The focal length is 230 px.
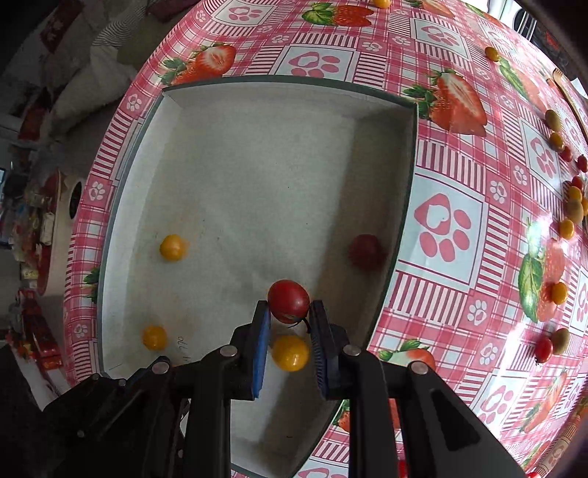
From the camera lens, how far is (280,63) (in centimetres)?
16.3

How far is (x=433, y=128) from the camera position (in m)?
0.13

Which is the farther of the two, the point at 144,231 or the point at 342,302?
the point at 144,231

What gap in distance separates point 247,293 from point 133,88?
0.23m

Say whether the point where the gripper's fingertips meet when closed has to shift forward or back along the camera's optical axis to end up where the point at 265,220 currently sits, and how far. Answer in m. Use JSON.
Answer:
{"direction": "forward", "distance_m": 0.021}

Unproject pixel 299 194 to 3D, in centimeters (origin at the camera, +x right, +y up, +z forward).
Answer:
(0.8, 3.7, 14.7)

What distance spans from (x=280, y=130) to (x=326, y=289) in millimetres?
119

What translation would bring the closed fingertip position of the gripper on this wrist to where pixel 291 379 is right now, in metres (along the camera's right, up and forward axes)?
(0.001, -0.054, 0.011)

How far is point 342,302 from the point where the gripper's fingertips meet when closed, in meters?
0.03

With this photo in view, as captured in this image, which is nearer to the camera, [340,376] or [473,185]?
[340,376]

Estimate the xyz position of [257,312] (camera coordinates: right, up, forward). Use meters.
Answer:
(-0.015, -0.030, 0.106)

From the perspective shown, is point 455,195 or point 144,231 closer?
point 455,195

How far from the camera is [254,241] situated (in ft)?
0.50

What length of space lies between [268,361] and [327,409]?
5.4 centimetres

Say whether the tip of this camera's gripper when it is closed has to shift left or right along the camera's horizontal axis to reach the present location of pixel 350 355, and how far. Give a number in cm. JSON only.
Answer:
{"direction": "right", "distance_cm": 2.1}

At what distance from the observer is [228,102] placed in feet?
0.52

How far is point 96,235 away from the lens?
0.17 meters

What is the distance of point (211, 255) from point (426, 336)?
16.3 cm

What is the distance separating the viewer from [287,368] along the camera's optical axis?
4.85 inches

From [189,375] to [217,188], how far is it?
132 millimetres

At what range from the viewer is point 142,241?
0.581 feet

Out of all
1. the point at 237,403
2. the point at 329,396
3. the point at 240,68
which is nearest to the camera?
the point at 329,396

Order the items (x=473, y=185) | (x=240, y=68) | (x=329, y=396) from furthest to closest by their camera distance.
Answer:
(x=240, y=68)
(x=473, y=185)
(x=329, y=396)

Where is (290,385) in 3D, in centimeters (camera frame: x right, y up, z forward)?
(0.2, -9.6, 14.1)

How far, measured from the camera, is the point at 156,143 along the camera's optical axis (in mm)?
168

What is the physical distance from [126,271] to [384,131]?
0.832ft

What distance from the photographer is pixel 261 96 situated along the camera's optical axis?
14.5 cm
